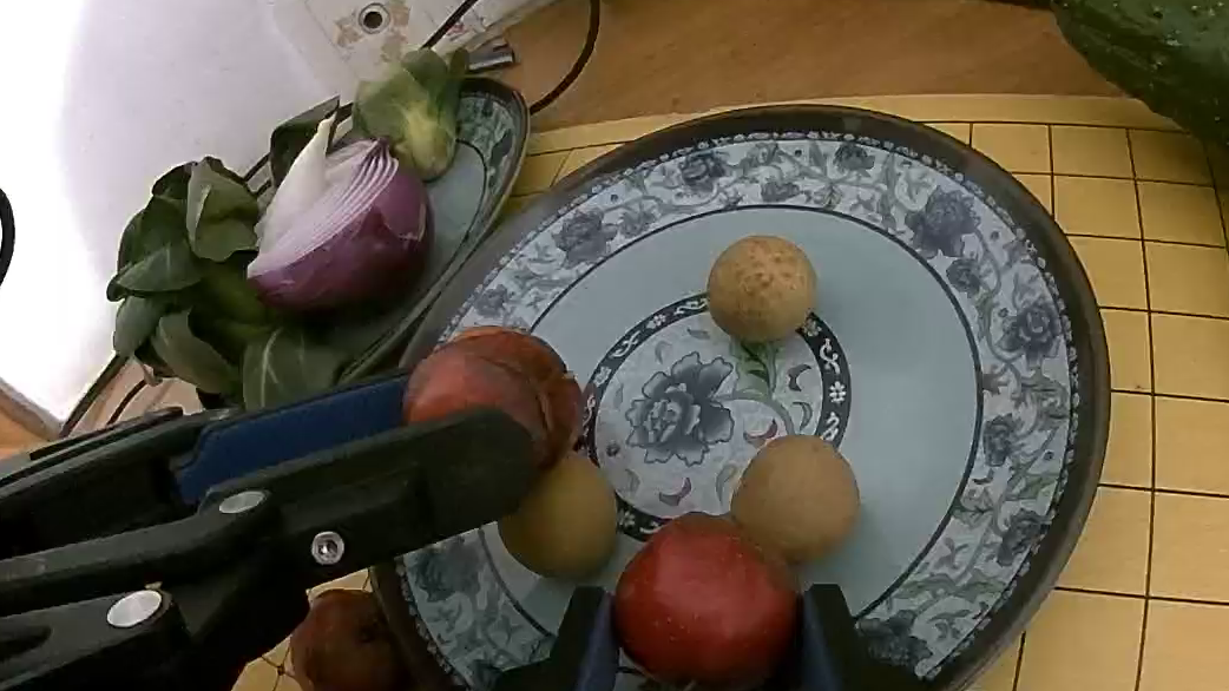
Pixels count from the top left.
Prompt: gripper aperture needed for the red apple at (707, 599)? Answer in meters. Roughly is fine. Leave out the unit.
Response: 0.03

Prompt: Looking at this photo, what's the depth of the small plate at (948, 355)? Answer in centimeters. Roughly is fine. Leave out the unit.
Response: 15

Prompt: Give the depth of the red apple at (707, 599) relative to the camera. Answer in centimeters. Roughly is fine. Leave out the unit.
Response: 11

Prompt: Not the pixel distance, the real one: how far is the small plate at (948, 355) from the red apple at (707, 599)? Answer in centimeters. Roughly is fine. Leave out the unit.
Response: 8

